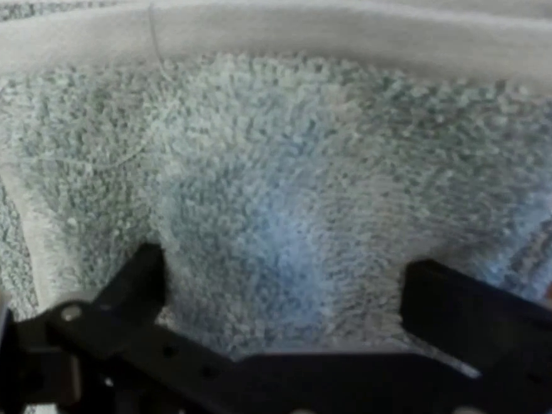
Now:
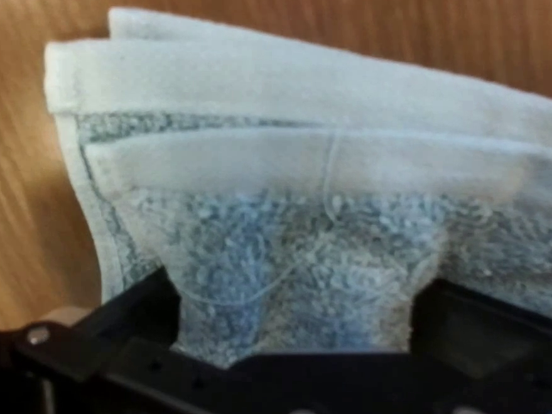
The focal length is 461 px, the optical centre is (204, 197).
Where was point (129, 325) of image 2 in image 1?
on the gripper
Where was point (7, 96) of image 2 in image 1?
out of view
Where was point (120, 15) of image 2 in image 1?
out of view
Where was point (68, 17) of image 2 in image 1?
out of view
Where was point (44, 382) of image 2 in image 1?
on the gripper
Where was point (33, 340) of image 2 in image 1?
on the gripper
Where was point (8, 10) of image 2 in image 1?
out of view
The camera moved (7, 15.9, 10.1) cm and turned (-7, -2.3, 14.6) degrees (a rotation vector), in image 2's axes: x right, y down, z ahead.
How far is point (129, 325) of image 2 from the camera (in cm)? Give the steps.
Same point in image 1: it moves with the camera, so can't triangulate
Depth by eye ≈ 11.1 cm
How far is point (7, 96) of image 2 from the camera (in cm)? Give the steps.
Same point in image 1: out of view, so can't triangulate
Depth by eye ≈ 12.1 cm
